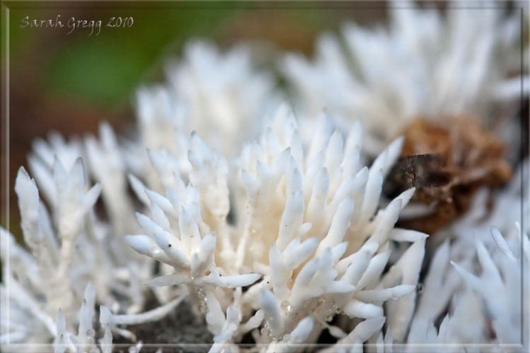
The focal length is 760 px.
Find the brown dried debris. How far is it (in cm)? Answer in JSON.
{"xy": [446, 167], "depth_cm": 10.7}
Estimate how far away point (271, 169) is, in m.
0.092
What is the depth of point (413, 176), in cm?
9.4
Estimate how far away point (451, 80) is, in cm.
12.4
